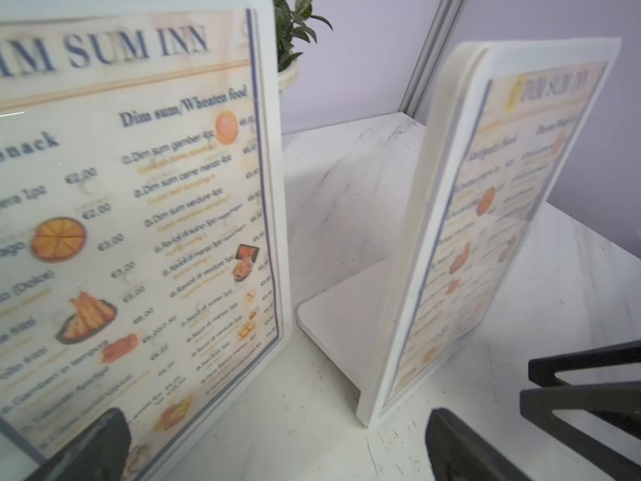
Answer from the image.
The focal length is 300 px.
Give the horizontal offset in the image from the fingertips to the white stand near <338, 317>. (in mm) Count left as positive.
-52
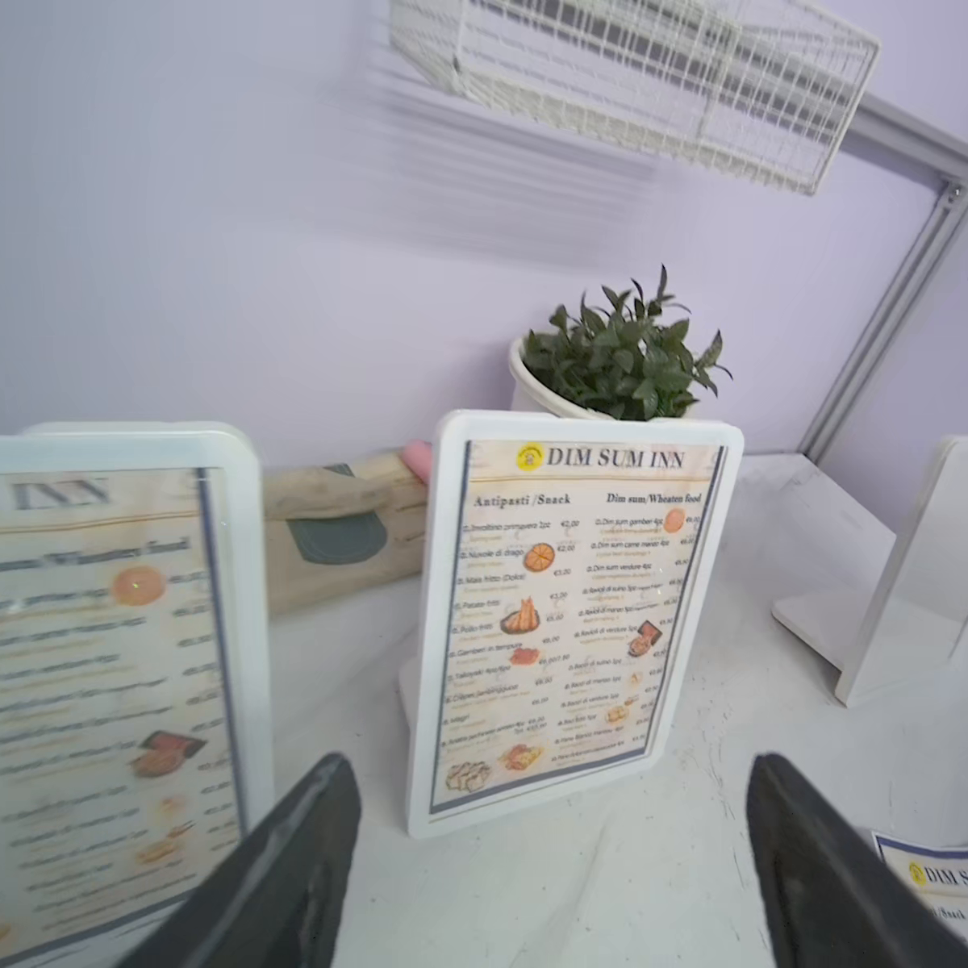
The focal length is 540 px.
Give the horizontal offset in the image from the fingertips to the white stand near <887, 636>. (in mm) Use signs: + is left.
-261
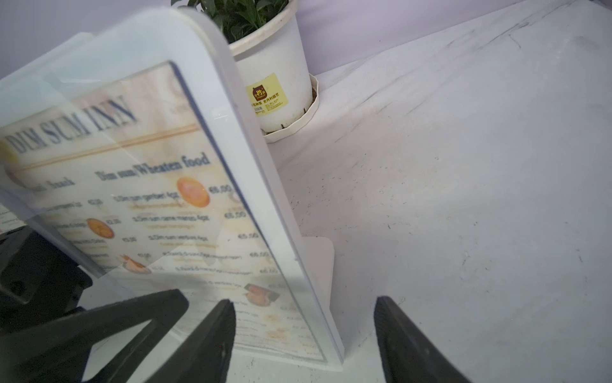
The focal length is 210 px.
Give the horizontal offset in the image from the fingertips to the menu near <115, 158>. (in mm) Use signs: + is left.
+82
